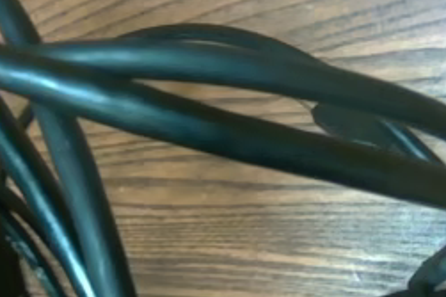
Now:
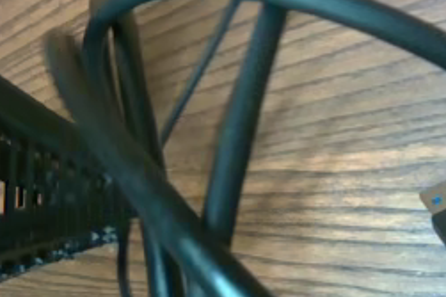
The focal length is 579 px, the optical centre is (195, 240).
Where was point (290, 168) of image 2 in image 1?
[426, 46]
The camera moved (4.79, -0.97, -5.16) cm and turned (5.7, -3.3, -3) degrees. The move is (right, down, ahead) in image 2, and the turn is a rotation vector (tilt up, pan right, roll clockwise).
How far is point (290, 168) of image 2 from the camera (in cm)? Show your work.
Same point in image 1: (426, 46)
Lens distortion: small
Without the rotation = (426, 46) rotated by (-5.7, 3.3, 3) degrees = (467, 117)
Parallax in x = 467 - 290 = 177 px
Pixels from centre = 467 - 195 = 272 px
Depth = (focal length * move right - pixels from centre * move ahead) / parallax = (579 * 4.79 - 272 * (-5.16)) / 177 = (2773.41 - (-1403.52)) / 177 = 4176.93 / 177 = 23.6 cm
